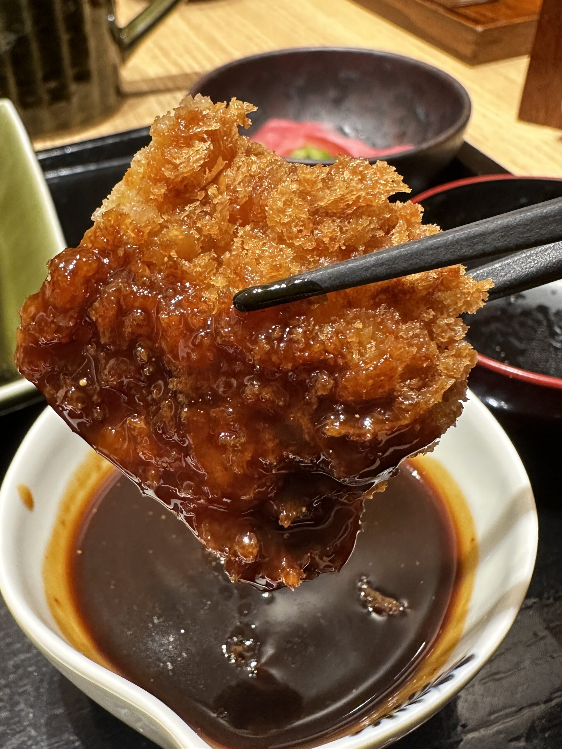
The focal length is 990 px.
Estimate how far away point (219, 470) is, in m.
0.20
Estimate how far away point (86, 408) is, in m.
0.21
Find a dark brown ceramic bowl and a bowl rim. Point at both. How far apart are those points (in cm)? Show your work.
Dark brown ceramic bowl: pixel (354, 101), depth ≈ 37.0 cm
Bowl rim: pixel (371, 52), depth ≈ 36.2 cm
Difference in the image plane ≈ 1.6 cm
Depth difference = 37.0 - 36.2 = 0.8 cm
Straight-line distance = sqrt(difference in the image plane^2 + depth difference^2) = sqrt(1.6^2 + 0.8^2) = 1.8 cm
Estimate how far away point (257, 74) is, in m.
0.36
